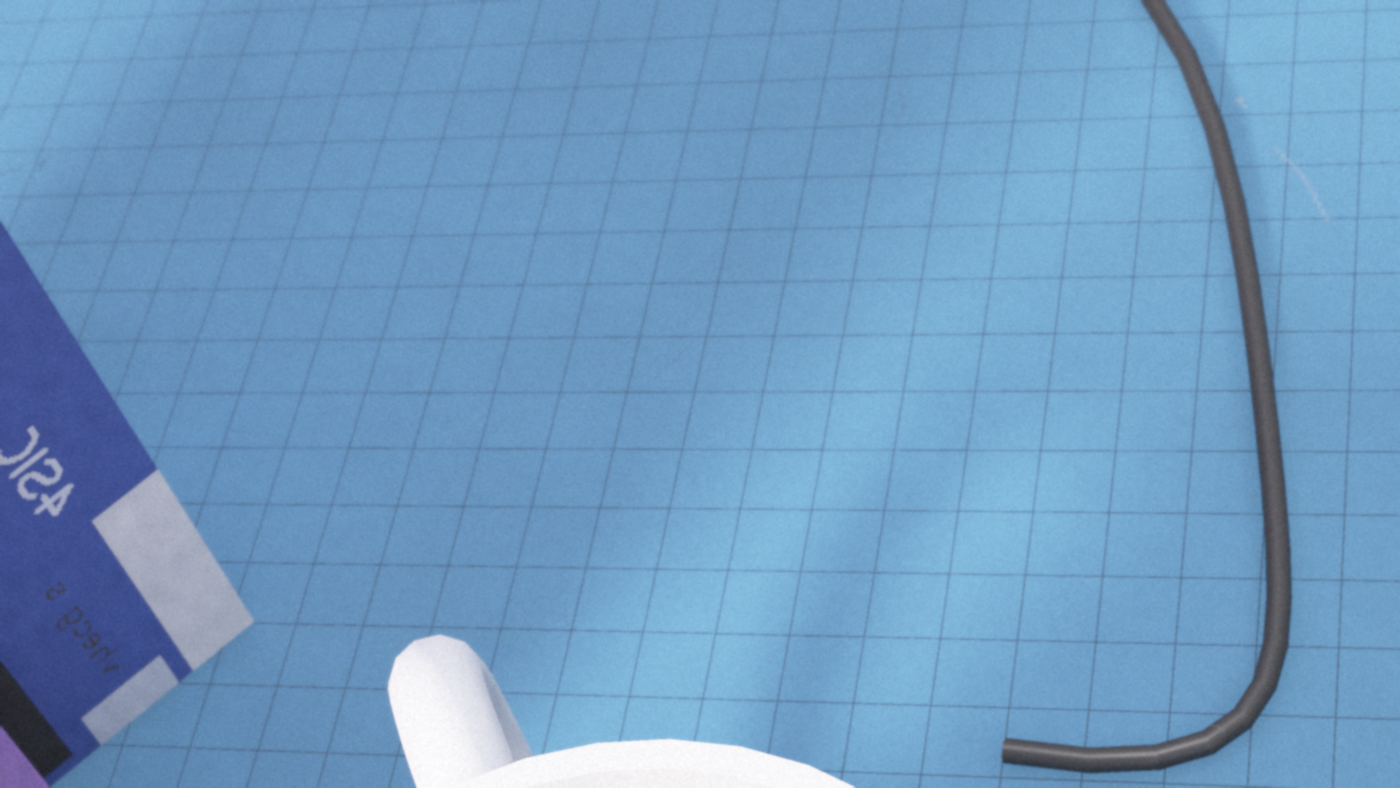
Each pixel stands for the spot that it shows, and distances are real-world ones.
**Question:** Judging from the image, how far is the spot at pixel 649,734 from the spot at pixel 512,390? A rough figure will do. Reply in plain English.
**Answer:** approx 62 mm

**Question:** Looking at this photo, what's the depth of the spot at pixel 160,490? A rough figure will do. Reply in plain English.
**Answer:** Approximately 353 mm.

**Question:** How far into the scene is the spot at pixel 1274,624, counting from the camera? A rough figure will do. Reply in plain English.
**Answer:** Looks like 338 mm.

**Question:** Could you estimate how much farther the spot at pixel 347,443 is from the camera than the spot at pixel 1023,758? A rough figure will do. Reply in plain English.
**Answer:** The gap is 58 mm.

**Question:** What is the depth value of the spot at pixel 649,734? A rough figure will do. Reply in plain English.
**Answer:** Depth: 352 mm.

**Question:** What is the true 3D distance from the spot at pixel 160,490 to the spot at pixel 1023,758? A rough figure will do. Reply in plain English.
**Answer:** I get 112 mm.

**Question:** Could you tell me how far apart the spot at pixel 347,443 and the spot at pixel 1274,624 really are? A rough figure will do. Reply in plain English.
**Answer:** Best guess: 132 mm.

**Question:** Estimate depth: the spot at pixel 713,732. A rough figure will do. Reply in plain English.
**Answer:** It's roughly 350 mm from the lens.

